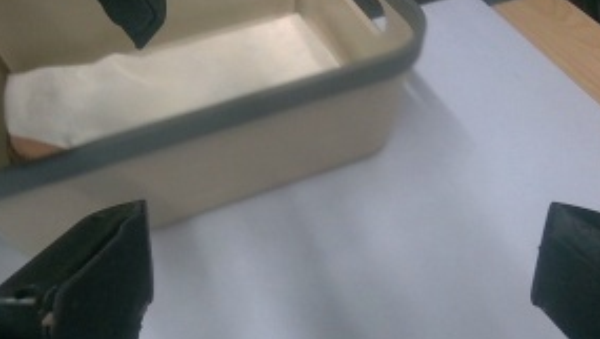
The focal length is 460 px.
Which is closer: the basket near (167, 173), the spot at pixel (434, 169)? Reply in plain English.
Of the basket near (167, 173) and the spot at pixel (434, 169), nearest the camera position is the basket near (167, 173).

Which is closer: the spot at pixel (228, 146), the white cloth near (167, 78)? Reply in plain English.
Of the spot at pixel (228, 146) and the white cloth near (167, 78), nearest the camera position is the spot at pixel (228, 146).

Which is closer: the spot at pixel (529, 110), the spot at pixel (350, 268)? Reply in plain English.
Of the spot at pixel (529, 110) and the spot at pixel (350, 268), nearest the camera position is the spot at pixel (350, 268).

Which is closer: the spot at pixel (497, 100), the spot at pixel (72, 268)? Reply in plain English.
Of the spot at pixel (497, 100) and the spot at pixel (72, 268), nearest the camera position is the spot at pixel (72, 268).

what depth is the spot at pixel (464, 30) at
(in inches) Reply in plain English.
The spot at pixel (464, 30) has a depth from the camera of 15.5 in.

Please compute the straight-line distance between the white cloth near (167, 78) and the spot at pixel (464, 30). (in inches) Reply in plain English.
The 3D distance between the white cloth near (167, 78) and the spot at pixel (464, 30) comes to 9.7 in.

